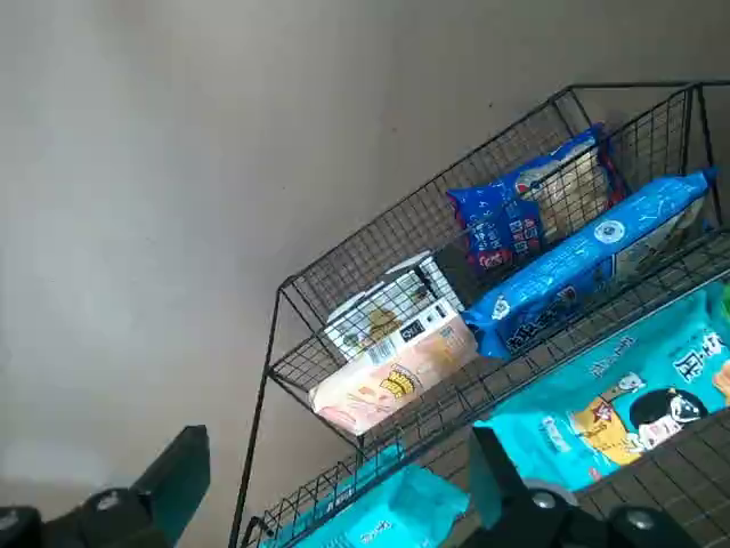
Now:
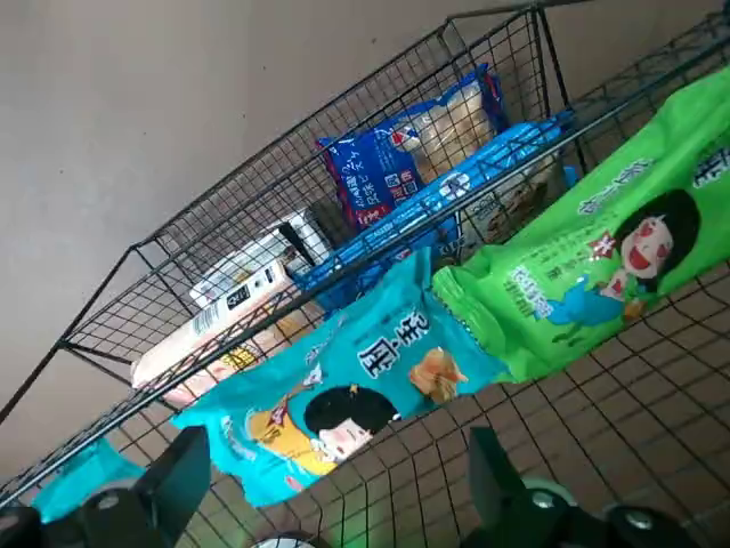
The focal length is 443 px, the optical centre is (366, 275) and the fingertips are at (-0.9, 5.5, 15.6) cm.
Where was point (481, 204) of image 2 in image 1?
[636, 248]
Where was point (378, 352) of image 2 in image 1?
[690, 362]
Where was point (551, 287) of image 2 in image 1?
out of view
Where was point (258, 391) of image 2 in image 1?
[554, 398]
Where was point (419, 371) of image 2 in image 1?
[719, 378]
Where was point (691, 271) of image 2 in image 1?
out of view
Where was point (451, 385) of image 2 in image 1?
out of view
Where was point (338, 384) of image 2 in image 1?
[658, 387]
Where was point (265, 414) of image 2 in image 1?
[586, 413]
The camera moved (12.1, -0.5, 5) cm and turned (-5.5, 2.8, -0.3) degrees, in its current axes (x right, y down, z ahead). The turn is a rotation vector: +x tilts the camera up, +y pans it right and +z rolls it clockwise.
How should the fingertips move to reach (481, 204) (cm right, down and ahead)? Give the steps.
In image 1: (636, 248)
Lens distortion: small
Without the rotation = (636, 248) rotated by (5.5, -2.8, 0.3) degrees = (610, 208)
Shift in x = 610 - 481 = 129 px
Pixels from centre = 610 - 366 = 244 px
Depth = (focal length × move right - pixels from centre × move ahead) / shift = (443 × 12.1 - 244 × 5) / 129 = (5360.3 - 1220) / 129 = 4140.3 / 129 = 32.1 cm
Right of the camera = (x - centre x) × depth / focal length = (481 - 366) × 32.1 / 443 = 8.3 cm
Down from the camera = (y - centre y) × depth / focal length = (204 - 275) × 32.1 / 443 = -5.1 cm
From the fingertips = (right, down, depth) - fingertips = (8.3, -5.1, 32.1) - (-0.9, 5.5, 15.6) = (9.2, -10.6, 16.5) cm
Would closing now pinch that exact spot? no
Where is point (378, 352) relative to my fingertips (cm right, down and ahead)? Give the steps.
In image 1: (690, 362)
Lens distortion: small
Without the rotation = (690, 362) rotated by (5.5, -2.8, 0.3) degrees = (653, 318)
Shift in x = 653 - 378 = 275 px
Pixels from centre = 653 - 366 = 287 px
Depth = (focal length × move right - pixels from centre × move ahead) / shift = (443 × 12.1 - 287 × 5) / 275 = (5360.3 - 1435) / 275 = 3925.3 / 275 = 14.3 cm
Right of the camera = (x - centre x) × depth / focal length = (378 - 366) × 14.3 / 443 = 0.4 cm
Down from the camera = (y - centre y) × depth / focal length = (352 - 275) × 14.3 / 443 = 2.5 cm
From the fingertips = (right, down, depth) - fingertips = (0.4, 2.5, 14.3) - (-0.9, 5.5, 15.6) = (1.3, -3.0, -1.3) cm
Would closing now pinch that exact spot? no
